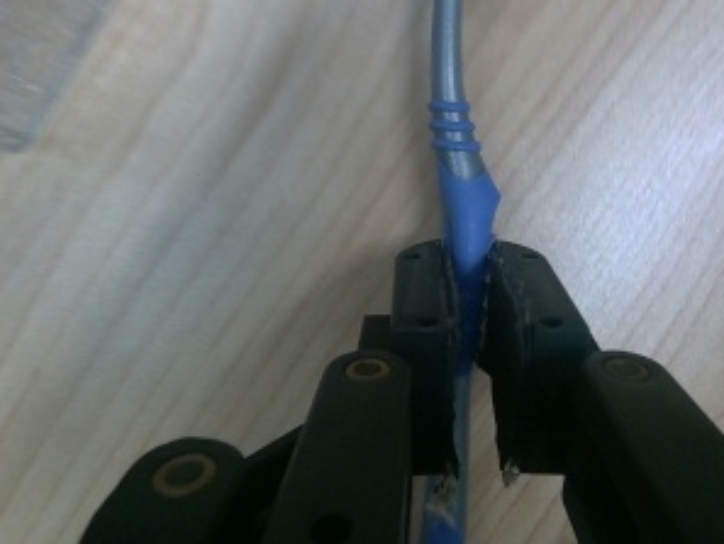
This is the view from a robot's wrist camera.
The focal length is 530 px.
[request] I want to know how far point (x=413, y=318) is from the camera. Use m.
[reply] Its depth is about 0.077 m.
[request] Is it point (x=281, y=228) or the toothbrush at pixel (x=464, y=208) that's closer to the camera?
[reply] Closer: the toothbrush at pixel (x=464, y=208)
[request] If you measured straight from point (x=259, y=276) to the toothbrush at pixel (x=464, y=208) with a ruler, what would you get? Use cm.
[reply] 4.9 cm
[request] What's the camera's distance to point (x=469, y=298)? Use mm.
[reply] It's 93 mm away.
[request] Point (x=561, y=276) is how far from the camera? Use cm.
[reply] I'd estimate 10.8 cm.
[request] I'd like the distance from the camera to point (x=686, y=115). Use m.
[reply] 0.102 m from the camera.
